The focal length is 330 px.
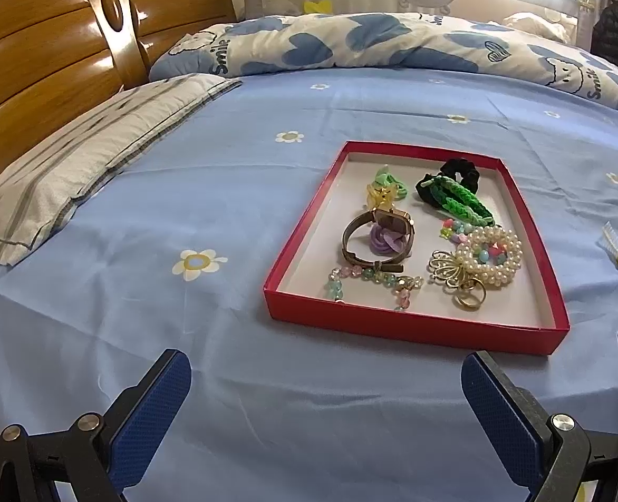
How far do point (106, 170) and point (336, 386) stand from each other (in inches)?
19.91

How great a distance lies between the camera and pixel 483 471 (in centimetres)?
13.1

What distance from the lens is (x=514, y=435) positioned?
0.063m

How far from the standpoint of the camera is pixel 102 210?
0.388 m

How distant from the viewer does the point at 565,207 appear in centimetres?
32.0

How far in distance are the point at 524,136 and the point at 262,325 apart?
0.565 m

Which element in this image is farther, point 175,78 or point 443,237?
point 175,78

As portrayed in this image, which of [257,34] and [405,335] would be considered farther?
[257,34]

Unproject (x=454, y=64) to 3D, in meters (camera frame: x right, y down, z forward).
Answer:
(0.430, -0.570, 0.794)

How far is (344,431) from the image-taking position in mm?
161

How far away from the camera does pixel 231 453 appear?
158mm

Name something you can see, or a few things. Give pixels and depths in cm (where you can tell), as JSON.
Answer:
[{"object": "shallow red box", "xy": [410, 320], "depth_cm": 18.8}, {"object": "rolled blue-and-white duvet", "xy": [394, 46], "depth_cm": 82.0}, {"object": "striped pillow", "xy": [77, 167], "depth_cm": 42.4}, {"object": "wooden headboard", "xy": [24, 72]}, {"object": "watch", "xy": [376, 240], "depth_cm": 27.9}, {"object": "bead bracelet", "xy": [373, 280]}]

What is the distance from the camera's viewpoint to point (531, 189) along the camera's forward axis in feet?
1.157

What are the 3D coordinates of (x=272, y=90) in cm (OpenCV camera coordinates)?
(-9.5, -40.1, 74.2)

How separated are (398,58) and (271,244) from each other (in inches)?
33.36

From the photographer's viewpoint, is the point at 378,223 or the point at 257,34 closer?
the point at 378,223

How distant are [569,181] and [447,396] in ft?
1.360

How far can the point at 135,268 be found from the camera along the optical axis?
28.3cm
